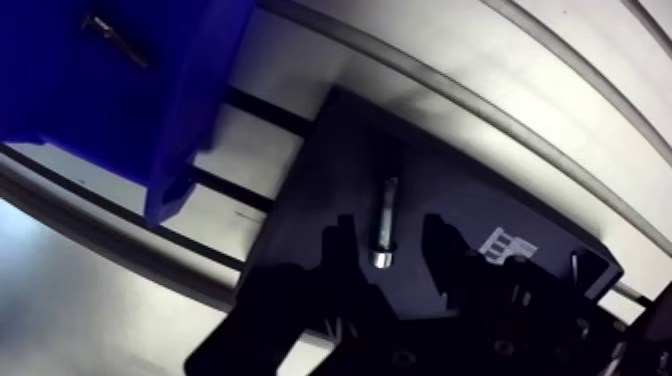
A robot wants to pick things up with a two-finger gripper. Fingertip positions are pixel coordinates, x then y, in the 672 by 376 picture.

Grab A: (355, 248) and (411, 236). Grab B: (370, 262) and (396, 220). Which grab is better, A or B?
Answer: A

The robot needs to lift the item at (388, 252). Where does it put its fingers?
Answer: [[354, 243], [410, 239]]

